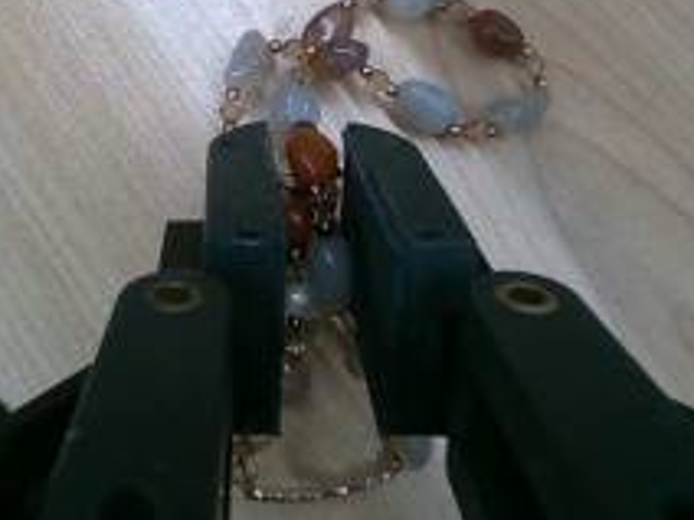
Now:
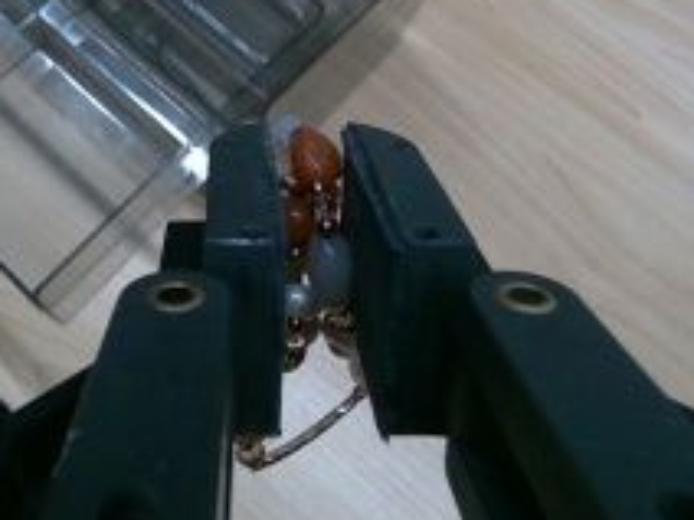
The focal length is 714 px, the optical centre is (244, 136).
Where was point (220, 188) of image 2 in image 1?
on the gripper
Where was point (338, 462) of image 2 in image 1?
out of view
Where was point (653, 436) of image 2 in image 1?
on the gripper
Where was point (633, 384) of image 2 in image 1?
on the gripper
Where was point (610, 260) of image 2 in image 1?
out of view
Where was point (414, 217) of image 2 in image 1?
on the gripper
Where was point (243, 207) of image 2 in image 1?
on the gripper
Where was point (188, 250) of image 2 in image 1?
on the gripper
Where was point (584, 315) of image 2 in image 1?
on the gripper
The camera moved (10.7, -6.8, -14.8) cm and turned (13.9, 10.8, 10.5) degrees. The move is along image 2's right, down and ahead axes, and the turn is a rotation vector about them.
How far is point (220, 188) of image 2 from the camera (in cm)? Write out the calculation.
Match in image 1: it moves with the camera, so can't triangulate
Estimated depth ≈ 8.8 cm
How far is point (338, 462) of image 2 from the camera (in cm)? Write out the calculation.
Match in image 1: out of view, so can't triangulate
Estimated depth ≈ 27.4 cm
